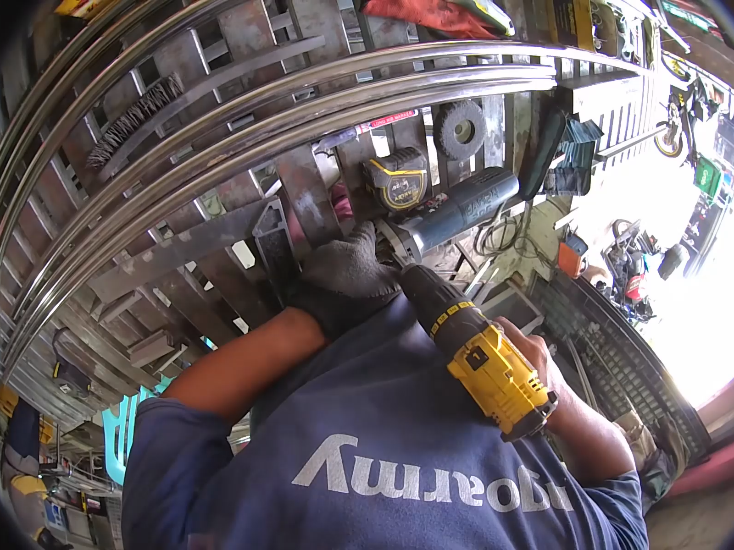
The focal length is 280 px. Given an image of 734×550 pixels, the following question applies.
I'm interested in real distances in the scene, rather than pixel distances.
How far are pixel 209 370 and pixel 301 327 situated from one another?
0.114 metres

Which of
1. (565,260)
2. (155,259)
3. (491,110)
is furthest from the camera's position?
(565,260)

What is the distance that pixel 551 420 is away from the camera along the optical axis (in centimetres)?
22.2

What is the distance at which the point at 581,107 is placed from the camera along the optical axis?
1570mm

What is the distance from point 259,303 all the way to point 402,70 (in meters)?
0.378

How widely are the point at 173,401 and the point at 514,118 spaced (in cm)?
61.9

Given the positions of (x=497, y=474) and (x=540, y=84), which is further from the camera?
(x=540, y=84)

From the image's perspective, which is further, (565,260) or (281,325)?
(565,260)

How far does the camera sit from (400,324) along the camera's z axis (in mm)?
304

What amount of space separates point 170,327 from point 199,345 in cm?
7.0

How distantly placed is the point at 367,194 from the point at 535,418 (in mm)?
323

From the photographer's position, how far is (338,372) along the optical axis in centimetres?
26.0

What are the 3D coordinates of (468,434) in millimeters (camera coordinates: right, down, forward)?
(90, 142, 211)

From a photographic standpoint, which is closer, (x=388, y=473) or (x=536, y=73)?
(x=388, y=473)

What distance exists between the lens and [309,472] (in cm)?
15.1

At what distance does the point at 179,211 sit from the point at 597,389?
111.95 inches

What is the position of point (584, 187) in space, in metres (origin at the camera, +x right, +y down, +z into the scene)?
(0.503, -0.210, 0.490)

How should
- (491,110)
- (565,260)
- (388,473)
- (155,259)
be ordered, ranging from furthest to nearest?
(565,260)
(491,110)
(155,259)
(388,473)

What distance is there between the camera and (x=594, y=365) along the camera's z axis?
1.864 m

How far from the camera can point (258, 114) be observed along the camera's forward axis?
9.81 inches

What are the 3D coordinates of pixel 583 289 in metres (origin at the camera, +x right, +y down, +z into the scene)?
(1.758, 0.104, 1.801)

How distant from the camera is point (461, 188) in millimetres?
376

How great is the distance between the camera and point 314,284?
311 millimetres
